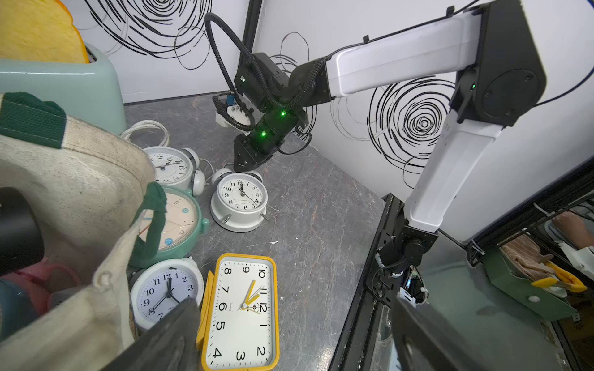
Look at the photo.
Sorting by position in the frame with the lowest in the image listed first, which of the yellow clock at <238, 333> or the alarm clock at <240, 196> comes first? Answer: The yellow clock.
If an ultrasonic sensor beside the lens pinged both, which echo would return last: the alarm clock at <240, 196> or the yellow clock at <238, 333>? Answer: The alarm clock.
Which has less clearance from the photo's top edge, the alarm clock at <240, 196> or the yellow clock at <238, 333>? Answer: The alarm clock.
